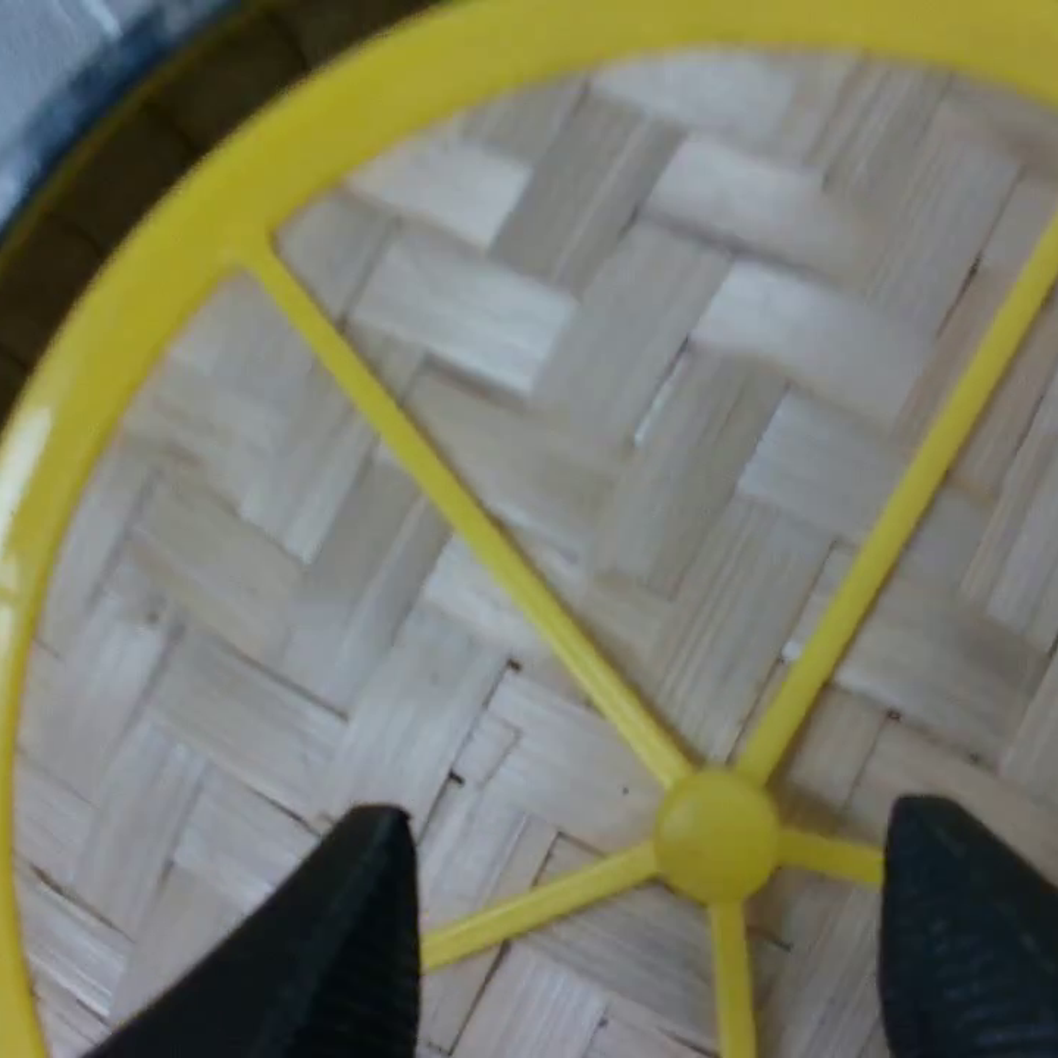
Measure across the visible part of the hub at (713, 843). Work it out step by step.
Physical size ≈ 1.6 cm
Edge pixels: (682, 887), (751, 792)
Size in pixels = √((751 − 682)² + (887 − 792)²) = 117 px
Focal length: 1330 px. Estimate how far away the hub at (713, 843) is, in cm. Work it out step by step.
Depth = focal length × physical size / size in pixels = 1330 × 1.6 / 117 = 18.2 cm
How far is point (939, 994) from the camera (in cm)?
10.0
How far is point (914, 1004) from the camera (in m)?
0.107
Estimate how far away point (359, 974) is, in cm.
9.6
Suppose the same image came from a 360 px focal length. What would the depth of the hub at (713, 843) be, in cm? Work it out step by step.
Depth = focal length × physical size / size in pixels = 360 × 1.6 / 117 = 4.9 cm
